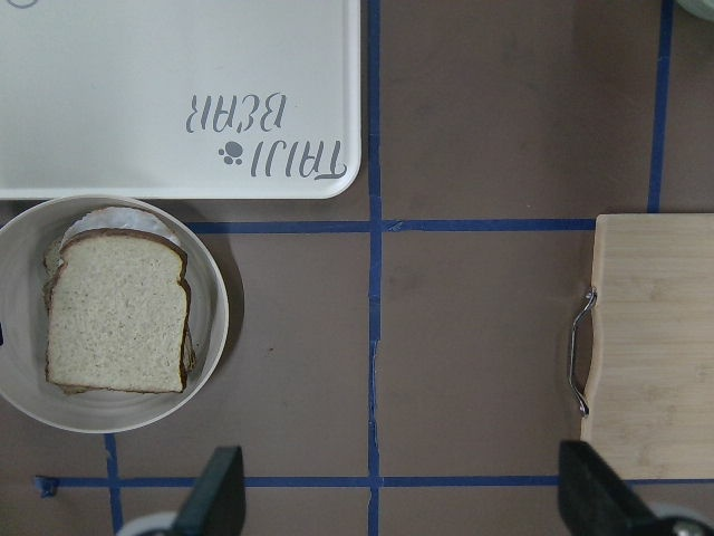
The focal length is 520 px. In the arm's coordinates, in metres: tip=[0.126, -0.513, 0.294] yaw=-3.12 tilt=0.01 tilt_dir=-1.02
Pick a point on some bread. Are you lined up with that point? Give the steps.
Bread: pixel (119, 293)
Spot straight below the gripper: (375, 299)
Offset right in the picture ≈ -0.203 m
Offset up in the picture ≈ 0.018 m
Picture right, in the arm's axes = (cos(yaw), sin(yaw)) = (cos(-3.12), sin(-3.12)) = (-1.000, -0.022)
Picture up, in the arm's axes = (-sin(yaw), cos(yaw)) = (0.022, -1.000)
Move = offset right * picture right + offset up * picture up = -0.203 * (-1.000, -0.022) + 0.018 * (0.022, -1.000) = (0.203, -0.014) m
Target = tip + move = (0.126, -0.513) + (0.203, -0.014) = (0.329, -0.527) m
Length of the move = sqrt(0.203^2 + (-0.014)^2) = 0.203 m
Lined up (within 0.02 m)? 0.203 >= 0.02, so no
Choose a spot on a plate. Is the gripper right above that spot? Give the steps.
Plate: pixel (95, 412)
Spot straight below the gripper: (375, 299)
Offset right in the picture ≈ -0.253 m
Offset up in the picture ≈ -0.095 m
Picture right, in the arm's axes = (cos(yaw), sin(yaw)) = (cos(-3.12), sin(-3.12)) = (-1.000, -0.022)
Picture up, in the arm's axes = (-sin(yaw), cos(yaw)) = (0.022, -1.000)
Move = offset right * picture right + offset up * picture up = -0.253 * (-1.000, -0.022) + (-0.095) * (0.022, -1.000) = (0.251, 0.101) m
Target = tip + move = (0.126, -0.513) + (0.251, 0.101) = (0.377, -0.412) m
Length of the move = sqrt(0.251^2 + 0.101^2) = 0.271 m
Lined up (within 0.02 m)? 0.271 >= 0.02, so no
